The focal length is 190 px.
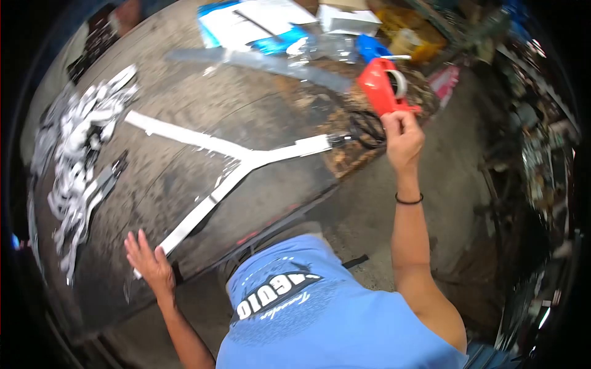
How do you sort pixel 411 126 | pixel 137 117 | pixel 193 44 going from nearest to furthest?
1. pixel 411 126
2. pixel 137 117
3. pixel 193 44

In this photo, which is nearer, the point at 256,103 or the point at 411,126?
the point at 411,126

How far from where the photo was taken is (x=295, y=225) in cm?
50.2

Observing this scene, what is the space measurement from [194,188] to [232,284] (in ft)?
0.81

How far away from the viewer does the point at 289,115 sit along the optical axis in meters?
0.45

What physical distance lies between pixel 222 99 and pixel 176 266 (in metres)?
0.43

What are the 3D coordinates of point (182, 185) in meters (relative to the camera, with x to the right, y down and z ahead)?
(-0.267, -0.006, 0.382)

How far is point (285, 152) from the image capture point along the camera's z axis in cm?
41.8

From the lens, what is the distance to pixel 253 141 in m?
0.42

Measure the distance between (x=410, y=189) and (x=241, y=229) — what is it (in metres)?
0.35

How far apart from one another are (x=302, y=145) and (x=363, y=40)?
46.1cm

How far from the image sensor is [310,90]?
0.46 meters

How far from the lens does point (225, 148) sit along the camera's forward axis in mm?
407

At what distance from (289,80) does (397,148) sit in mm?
338

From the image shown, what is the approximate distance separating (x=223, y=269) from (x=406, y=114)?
1.898 ft

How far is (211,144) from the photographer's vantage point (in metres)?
0.41

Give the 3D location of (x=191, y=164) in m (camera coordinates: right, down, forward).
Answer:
(-0.249, -0.054, 0.393)

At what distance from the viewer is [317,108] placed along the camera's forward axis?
18.04 inches

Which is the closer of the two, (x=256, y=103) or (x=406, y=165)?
(x=406, y=165)

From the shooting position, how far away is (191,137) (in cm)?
40.0

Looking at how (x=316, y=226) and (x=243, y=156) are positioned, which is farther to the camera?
(x=316, y=226)

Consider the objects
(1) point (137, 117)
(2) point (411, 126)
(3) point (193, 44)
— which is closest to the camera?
(2) point (411, 126)

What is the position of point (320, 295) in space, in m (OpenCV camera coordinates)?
(0.034, 0.157, 0.243)
